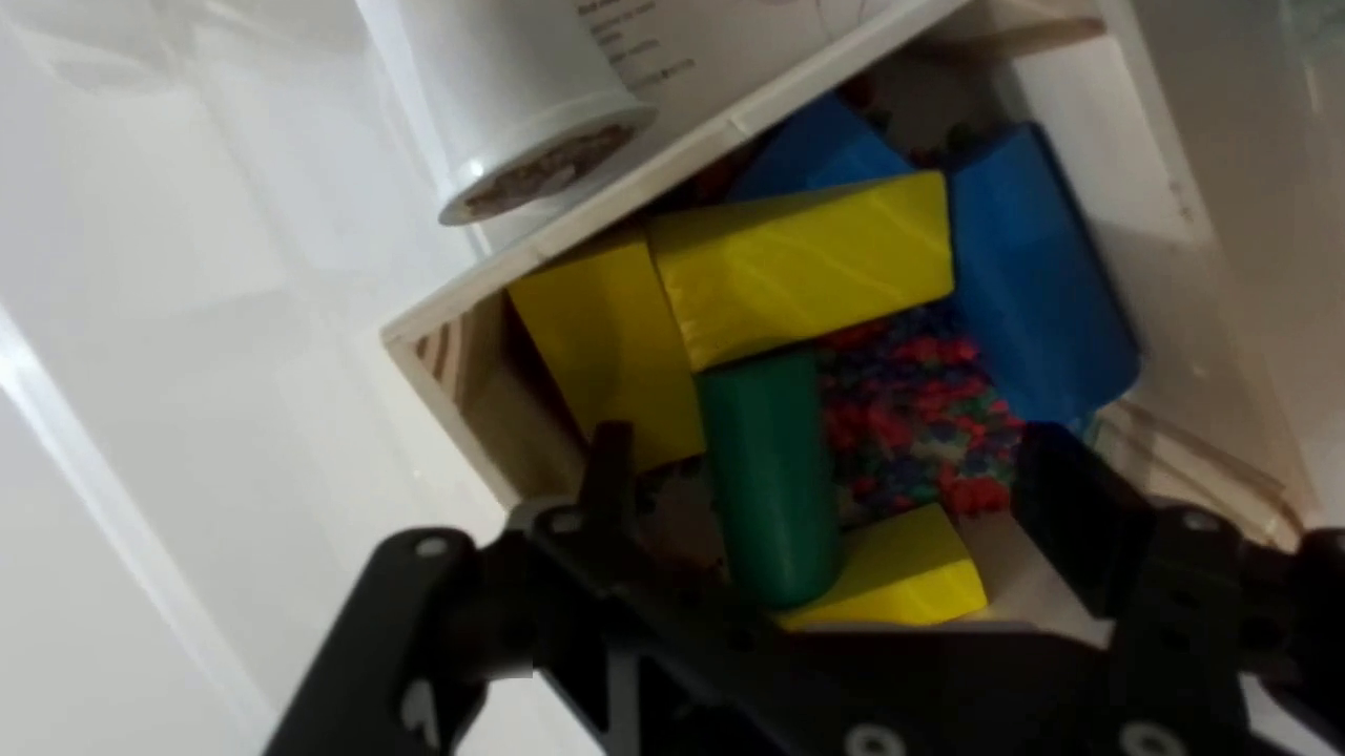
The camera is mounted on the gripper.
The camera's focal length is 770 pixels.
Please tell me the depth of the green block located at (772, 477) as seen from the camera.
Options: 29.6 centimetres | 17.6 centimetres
17.6 centimetres
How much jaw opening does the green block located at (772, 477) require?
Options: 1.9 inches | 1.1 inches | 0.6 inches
1.1 inches
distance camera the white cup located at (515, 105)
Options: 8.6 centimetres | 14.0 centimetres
14.0 centimetres
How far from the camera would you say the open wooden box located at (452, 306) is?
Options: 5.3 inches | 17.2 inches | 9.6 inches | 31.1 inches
5.3 inches
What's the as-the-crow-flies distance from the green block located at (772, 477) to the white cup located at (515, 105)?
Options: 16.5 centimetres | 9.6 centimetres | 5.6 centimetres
9.6 centimetres
